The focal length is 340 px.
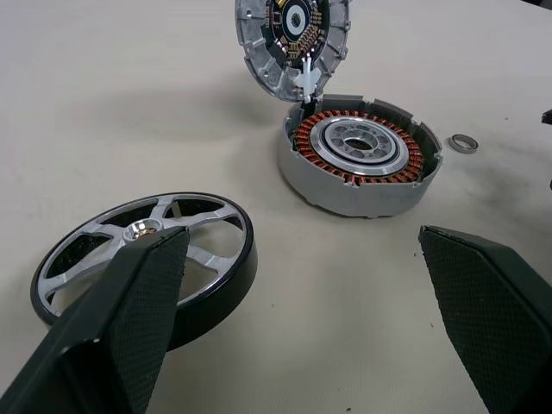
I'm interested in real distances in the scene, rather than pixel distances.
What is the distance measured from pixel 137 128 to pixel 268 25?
0.349 feet

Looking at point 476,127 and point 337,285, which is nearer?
point 337,285

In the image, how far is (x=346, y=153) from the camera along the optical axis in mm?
190

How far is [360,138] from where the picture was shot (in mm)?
210

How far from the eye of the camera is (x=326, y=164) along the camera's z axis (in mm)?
188

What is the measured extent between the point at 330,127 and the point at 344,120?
1.5 cm

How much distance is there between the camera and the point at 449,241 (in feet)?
0.28

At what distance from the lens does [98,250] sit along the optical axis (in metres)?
0.13

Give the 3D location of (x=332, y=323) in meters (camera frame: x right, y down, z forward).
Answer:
(0.023, 0.047, 0.138)

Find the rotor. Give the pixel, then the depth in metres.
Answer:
[211, 259], 0.120 metres

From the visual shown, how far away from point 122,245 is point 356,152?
132 mm

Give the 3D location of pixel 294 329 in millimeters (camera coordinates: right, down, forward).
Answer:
(8, 49, 135)

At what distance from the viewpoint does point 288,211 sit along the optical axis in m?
0.19

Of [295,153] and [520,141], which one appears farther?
[520,141]

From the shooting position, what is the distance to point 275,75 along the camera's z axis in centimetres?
20.0

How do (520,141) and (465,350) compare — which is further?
(520,141)

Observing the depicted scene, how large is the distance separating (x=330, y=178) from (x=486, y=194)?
0.12m

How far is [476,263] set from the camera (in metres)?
0.07
